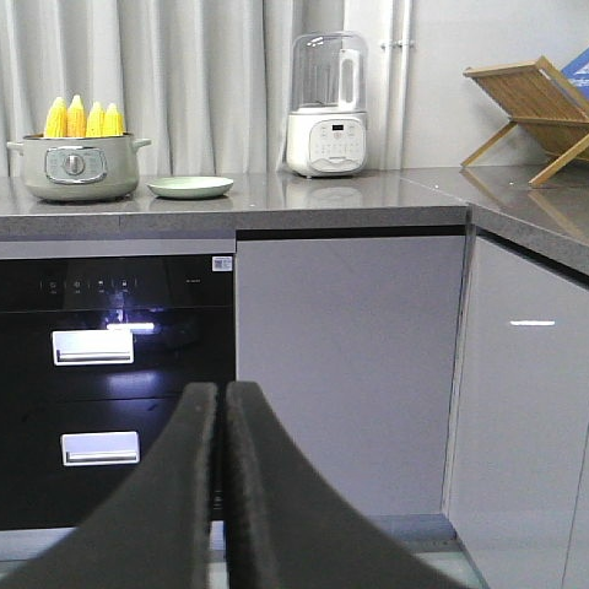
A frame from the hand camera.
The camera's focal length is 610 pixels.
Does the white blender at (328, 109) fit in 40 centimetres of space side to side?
Yes.
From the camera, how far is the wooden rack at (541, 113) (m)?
1.496 metres.
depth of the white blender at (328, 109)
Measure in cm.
158.2 centimetres.
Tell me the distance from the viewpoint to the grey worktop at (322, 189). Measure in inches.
55.8 inches.
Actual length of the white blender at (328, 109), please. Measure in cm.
35.9 centimetres.
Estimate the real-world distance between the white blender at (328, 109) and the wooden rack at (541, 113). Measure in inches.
20.2 inches.
